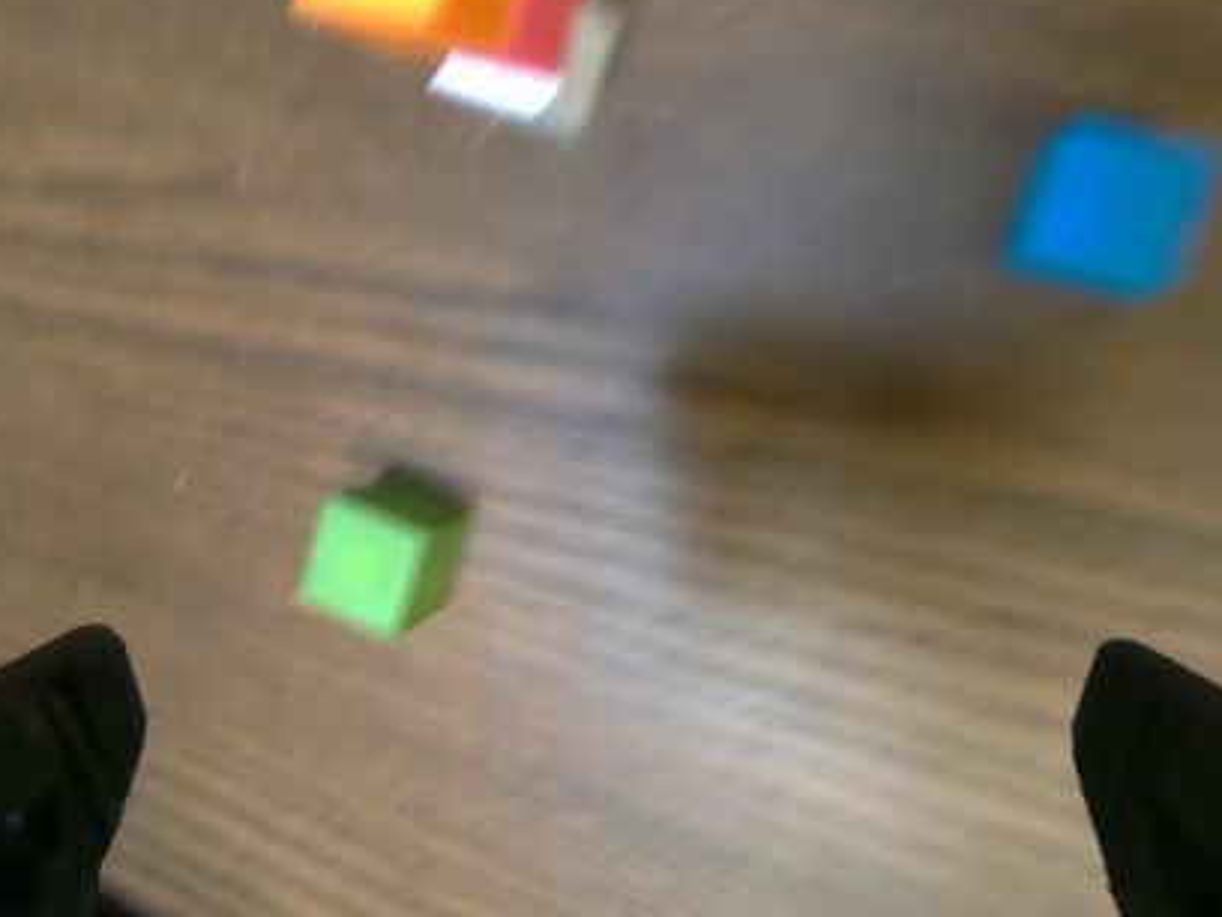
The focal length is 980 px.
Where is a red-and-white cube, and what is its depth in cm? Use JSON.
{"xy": [543, 22], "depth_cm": 20.3}
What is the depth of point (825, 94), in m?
0.220
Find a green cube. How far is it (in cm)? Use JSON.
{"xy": [384, 558], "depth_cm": 23.3}
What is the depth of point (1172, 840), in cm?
8.3
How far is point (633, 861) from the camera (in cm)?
24.0
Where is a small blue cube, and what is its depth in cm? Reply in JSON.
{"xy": [1112, 205], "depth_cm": 17.8}
